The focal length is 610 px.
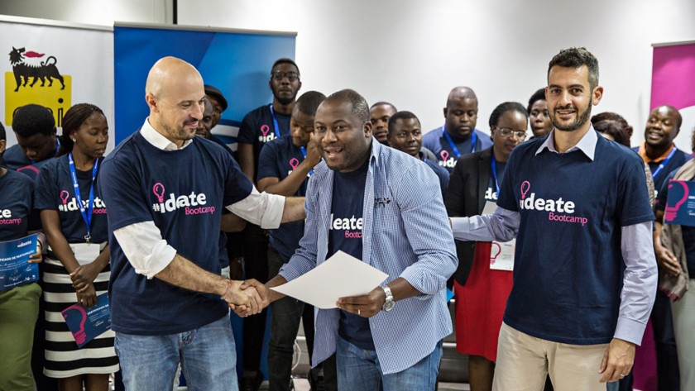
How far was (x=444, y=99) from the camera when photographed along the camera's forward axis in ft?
19.8

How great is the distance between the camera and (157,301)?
7.81ft

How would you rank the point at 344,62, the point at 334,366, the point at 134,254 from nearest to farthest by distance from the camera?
the point at 134,254, the point at 334,366, the point at 344,62

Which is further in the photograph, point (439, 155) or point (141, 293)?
point (439, 155)

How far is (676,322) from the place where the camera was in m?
3.75

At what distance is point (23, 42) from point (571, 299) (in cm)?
444

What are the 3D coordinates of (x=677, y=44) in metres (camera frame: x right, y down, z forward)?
(2.99, -1.37, 5.56)

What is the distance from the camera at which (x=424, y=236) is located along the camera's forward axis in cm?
229

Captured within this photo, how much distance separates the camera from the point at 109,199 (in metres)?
2.33

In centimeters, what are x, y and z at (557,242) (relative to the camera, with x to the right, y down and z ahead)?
(82, 18, 240)

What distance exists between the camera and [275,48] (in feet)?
16.0

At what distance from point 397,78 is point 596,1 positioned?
2055 mm

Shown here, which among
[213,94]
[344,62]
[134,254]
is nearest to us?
[134,254]

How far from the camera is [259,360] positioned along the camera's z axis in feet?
14.7

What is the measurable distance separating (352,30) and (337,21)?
6.5 inches

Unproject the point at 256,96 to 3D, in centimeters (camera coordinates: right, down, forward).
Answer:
(-72, -79, 486)

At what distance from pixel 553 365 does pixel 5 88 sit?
439 centimetres

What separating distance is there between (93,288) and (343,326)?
5.85ft

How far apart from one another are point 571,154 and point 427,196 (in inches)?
24.1

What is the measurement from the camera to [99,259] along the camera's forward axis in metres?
3.53

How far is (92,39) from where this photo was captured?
15.9 ft

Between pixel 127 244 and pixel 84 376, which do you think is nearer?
pixel 127 244
